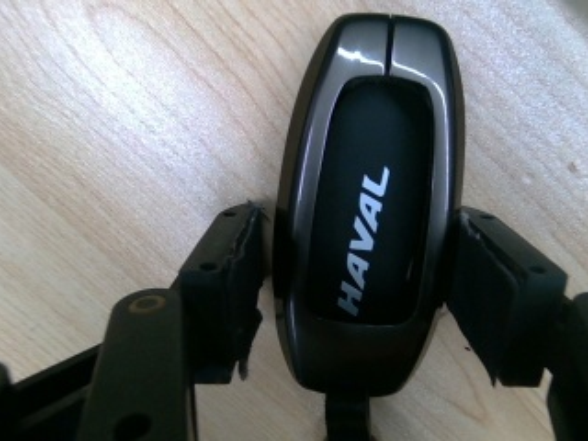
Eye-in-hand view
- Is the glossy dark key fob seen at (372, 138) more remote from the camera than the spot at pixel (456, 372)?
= no
